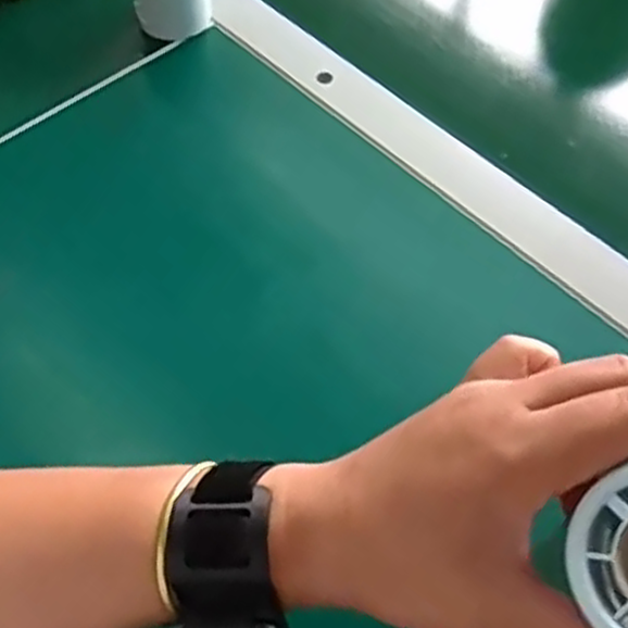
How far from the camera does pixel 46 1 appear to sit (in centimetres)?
59.5

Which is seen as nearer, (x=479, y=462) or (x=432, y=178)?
(x=479, y=462)

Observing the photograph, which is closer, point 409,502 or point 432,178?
point 409,502

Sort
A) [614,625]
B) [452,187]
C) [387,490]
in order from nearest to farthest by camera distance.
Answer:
[614,625] < [387,490] < [452,187]

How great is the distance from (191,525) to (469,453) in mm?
97

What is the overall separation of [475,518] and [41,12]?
51.6 centimetres

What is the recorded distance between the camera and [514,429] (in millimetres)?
247

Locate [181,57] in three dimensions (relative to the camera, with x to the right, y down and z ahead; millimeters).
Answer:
(-92, -178, 557)

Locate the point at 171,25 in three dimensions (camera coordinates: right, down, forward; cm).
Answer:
(-10.0, -20.2, 56.0)

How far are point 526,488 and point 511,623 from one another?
4.3 centimetres

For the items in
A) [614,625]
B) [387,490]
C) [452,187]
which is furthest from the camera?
[452,187]

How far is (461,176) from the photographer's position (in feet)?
1.77

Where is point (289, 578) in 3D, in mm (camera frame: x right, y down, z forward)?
(-8, 87, 270)

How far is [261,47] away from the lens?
55.3cm

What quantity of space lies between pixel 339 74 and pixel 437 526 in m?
0.37

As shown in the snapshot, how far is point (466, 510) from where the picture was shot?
9.60 inches

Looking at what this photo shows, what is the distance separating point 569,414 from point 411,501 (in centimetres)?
5.4

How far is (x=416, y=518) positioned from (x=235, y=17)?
0.42 metres

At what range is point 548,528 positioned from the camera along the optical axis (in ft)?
0.83

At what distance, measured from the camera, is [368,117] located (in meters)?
0.55

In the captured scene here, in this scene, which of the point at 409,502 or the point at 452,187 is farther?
the point at 452,187

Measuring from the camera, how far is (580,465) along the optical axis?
0.799 feet

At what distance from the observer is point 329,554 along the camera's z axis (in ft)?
0.86
